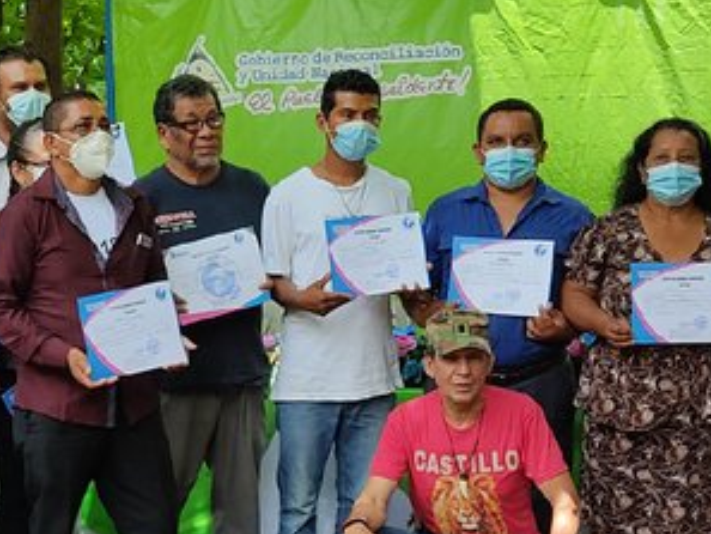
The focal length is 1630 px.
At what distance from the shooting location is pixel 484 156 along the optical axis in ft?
18.8

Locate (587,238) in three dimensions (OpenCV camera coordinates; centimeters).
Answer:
(78, -9, 561)

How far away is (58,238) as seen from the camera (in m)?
5.22

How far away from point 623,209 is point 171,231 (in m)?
1.56

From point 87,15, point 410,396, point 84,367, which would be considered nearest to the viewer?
point 84,367

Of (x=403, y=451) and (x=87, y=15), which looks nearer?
(x=403, y=451)

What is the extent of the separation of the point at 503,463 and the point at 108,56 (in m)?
2.80

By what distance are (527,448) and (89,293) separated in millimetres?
1509

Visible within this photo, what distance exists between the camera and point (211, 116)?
228 inches

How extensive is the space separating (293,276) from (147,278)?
602 mm

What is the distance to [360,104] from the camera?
5744mm

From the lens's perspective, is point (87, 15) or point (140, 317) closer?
point (140, 317)

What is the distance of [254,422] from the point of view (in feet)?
19.8

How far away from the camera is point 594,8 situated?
6.67m

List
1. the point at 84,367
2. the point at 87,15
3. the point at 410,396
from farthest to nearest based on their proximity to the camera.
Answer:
the point at 87,15 → the point at 410,396 → the point at 84,367

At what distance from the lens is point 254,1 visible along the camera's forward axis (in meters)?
6.96

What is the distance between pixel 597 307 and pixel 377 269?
0.74 m

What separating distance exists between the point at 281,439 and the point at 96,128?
1342mm

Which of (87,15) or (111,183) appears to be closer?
(111,183)

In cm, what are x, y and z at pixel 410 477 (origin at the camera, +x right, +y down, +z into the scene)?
(18, 70, 543)

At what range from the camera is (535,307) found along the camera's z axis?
5449mm

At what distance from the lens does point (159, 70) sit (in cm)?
705

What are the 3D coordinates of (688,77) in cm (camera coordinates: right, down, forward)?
(129, -73, 659)
